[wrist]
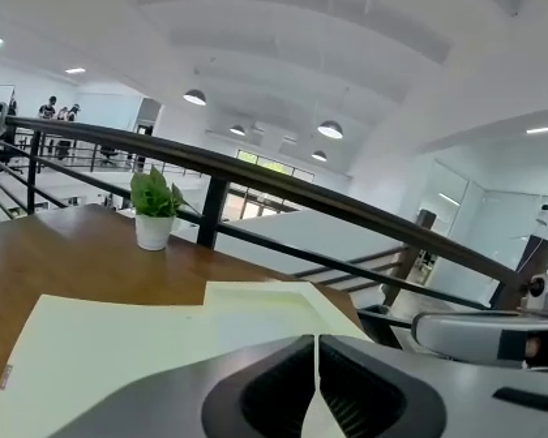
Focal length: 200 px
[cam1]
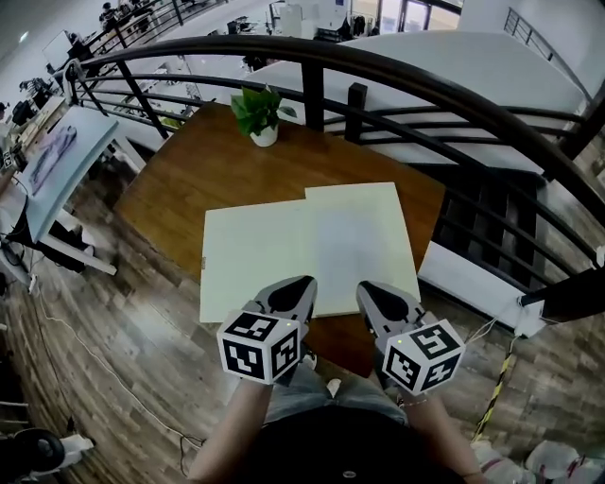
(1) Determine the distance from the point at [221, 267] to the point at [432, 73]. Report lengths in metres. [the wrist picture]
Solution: 3.85 m
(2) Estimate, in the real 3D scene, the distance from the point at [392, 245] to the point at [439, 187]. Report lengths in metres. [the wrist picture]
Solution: 1.94 m
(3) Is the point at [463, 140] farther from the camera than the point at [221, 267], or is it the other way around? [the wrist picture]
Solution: the point at [463, 140]
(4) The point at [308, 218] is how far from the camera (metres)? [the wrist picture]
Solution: 2.00 m
